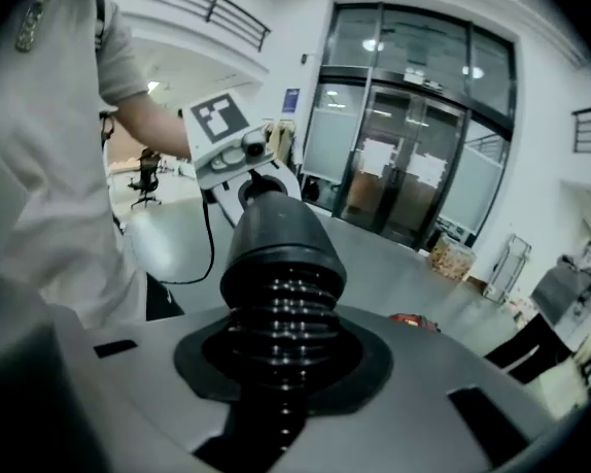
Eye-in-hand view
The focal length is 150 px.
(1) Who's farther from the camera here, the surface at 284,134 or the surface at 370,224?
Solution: Ranking the surface at 284,134 and the surface at 370,224 by depth, the farther comes out as the surface at 370,224.
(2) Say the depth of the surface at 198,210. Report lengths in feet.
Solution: Relative to the camera, the surface at 198,210 sits at a depth of 7.1 ft.
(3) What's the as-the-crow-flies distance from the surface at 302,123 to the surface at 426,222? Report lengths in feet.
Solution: The vector from the surface at 302,123 to the surface at 426,222 has a length of 9.2 ft.
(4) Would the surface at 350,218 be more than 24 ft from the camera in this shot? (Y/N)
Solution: N.
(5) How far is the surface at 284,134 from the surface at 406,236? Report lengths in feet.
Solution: The distance separating the surface at 284,134 and the surface at 406,236 is roughly 9.0 ft.
